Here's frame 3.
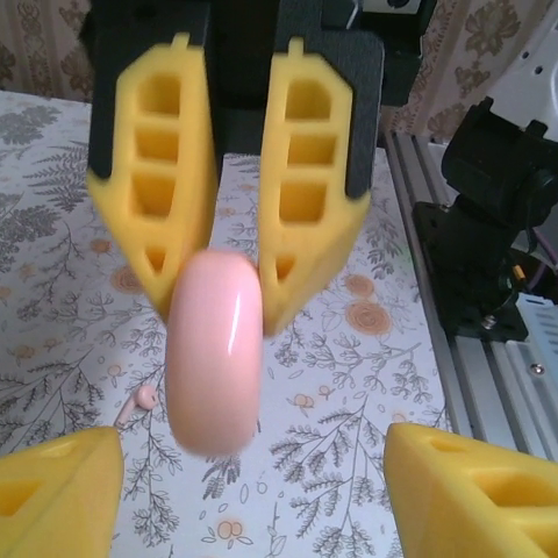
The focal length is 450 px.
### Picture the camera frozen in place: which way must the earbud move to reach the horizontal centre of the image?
right

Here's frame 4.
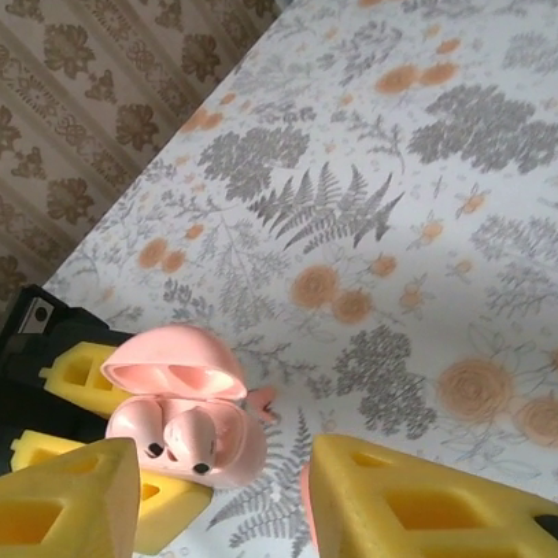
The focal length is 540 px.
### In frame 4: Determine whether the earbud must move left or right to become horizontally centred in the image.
right

